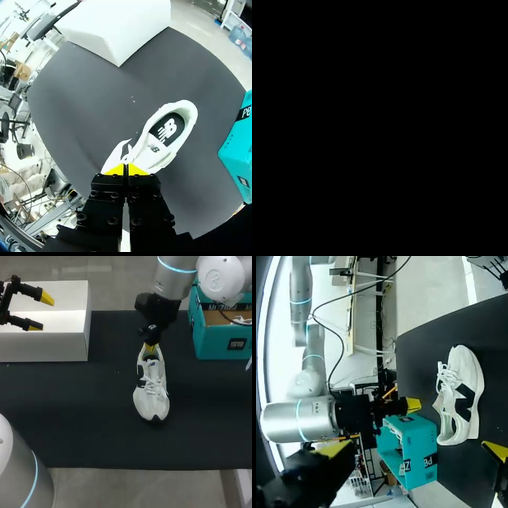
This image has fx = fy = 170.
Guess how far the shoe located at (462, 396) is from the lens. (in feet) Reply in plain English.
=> I'd say 1.4 ft.
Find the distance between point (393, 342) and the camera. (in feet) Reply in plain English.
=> About 9.9 ft.
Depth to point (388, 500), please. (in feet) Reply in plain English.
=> Looks like 9.6 ft.
